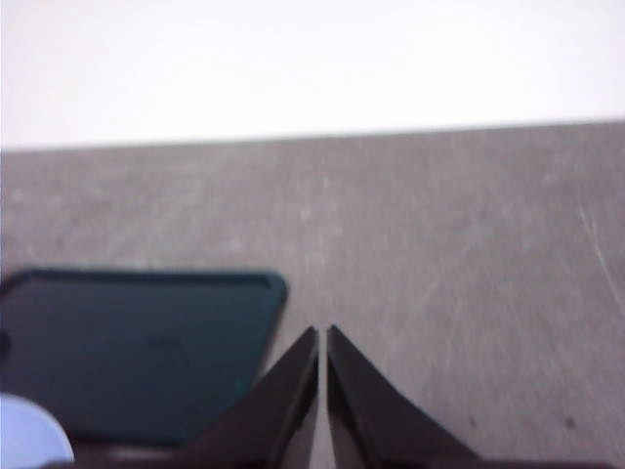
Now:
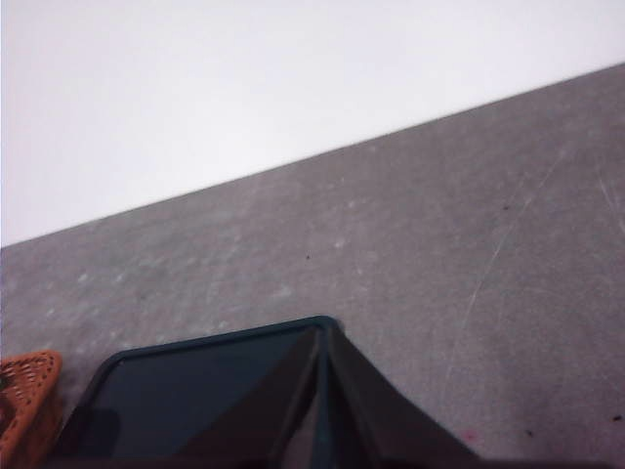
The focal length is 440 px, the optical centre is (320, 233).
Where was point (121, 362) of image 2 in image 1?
[30, 279]
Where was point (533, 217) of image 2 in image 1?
[509, 226]
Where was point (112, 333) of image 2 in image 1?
[30, 249]
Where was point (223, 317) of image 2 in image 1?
[160, 256]
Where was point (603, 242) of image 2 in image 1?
[575, 259]
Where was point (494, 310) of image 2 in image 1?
[454, 299]
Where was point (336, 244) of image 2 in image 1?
[301, 214]
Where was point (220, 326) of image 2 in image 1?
[153, 264]
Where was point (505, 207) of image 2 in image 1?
[482, 213]
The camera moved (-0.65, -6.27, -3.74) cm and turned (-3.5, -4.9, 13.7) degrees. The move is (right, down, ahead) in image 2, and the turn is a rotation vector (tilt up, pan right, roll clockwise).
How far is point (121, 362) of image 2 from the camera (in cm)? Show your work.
Same point in image 1: (30, 279)
Lens distortion: small
With the camera's turn undone = (30, 279) rotated by (3.5, 4.9, -13.7) degrees = (98, 310)
Disparity in y = 310 - 362 = -52 px
Pixels from centre = 310 - 233 = 77 px
Depth = (focal length · move down - pixels from centre · move ahead) / disparity = (440 · (-6.27) - 77 · (-3.74)) / (-52) = (-2758.8 - (-287.98)) / (-52) = -2470.82 / (-52) = 47.5 cm
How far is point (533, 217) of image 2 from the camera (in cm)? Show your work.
Same point in image 1: (509, 226)
Lens distortion: small
With the camera's turn undone = (509, 226) rotated by (3.5, 4.9, -13.7) degrees = (546, 147)
Disparity in y = 147 - 217 = -70 px
Pixels from centre = 147 - 233 = -86 px
Depth = (focal length · move down - pixels from centre · move ahead) / disparity = (440 · (-6.27) - (-86) · (-3.74)) / (-70) = (-2758.8 - 321.64) / (-70) = -3080.44 / (-70) = 44.0 cm
